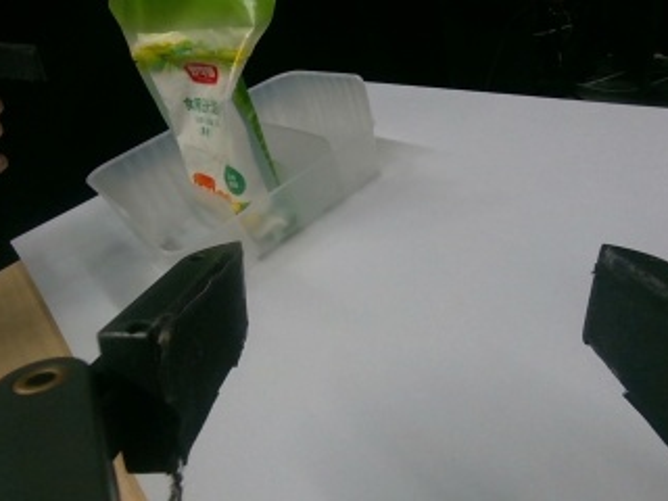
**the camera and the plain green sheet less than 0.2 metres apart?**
not in this picture

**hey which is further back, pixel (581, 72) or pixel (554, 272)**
pixel (581, 72)

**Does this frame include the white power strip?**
no

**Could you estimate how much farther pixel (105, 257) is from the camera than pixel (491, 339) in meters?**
0.22 metres

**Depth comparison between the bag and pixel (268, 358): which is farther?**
the bag

